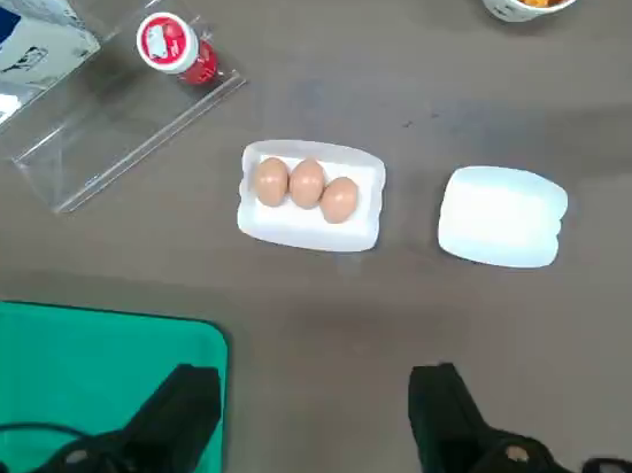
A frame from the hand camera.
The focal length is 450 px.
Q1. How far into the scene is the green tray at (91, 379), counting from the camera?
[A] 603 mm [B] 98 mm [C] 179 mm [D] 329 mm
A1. A

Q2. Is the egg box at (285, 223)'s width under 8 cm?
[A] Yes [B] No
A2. B

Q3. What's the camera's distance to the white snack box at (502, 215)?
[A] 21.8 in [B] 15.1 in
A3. A

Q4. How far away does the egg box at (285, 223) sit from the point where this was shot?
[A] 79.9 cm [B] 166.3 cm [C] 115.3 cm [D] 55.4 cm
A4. D

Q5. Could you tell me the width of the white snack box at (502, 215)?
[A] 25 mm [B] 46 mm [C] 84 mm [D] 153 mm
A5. D

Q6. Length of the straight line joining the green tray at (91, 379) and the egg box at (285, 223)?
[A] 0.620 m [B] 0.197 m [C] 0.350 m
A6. C

